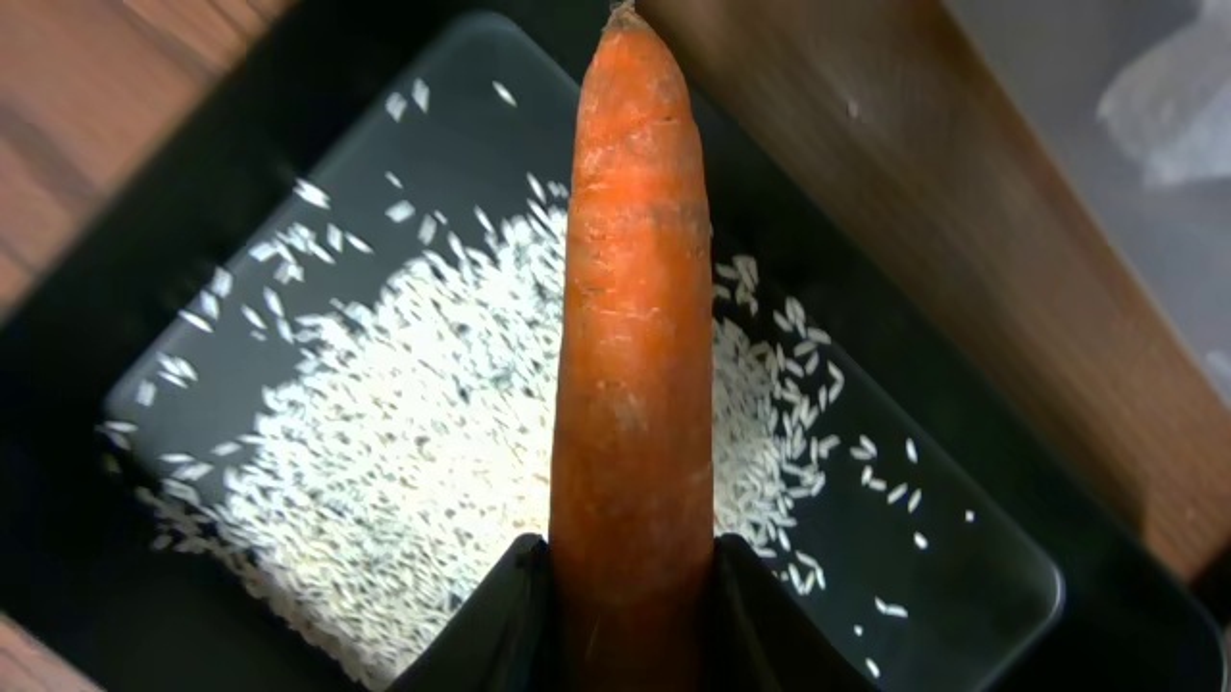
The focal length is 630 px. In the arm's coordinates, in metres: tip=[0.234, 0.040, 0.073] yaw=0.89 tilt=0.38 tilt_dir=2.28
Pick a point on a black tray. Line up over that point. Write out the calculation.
Black tray: pixel (147, 617)
Where the gripper would land: (614, 567)
Offset right in the picture ~ -0.115 m
Offset up in the picture ~ -0.042 m
Picture right, in the arm's axes = (cos(yaw), sin(yaw)) = (cos(0.89), sin(0.89)) = (0.629, 0.777)
Picture up, in the arm's axes = (-sin(yaw), cos(yaw)) = (-0.777, 0.629)
Move = offset right * picture right + offset up * picture up = -0.115 * (0.629, 0.777) + (-0.042) * (-0.777, 0.629) = (-0.040, -0.116) m
Goal = tip + move = (0.234, 0.040) + (-0.040, -0.116) = (0.194, -0.076) m
Length of the move = sqrt((-0.040)**2 + (-0.116)**2) = 0.123 m
Lined up before moving (within 0.02 m)? 0.123 >= 0.02, so no
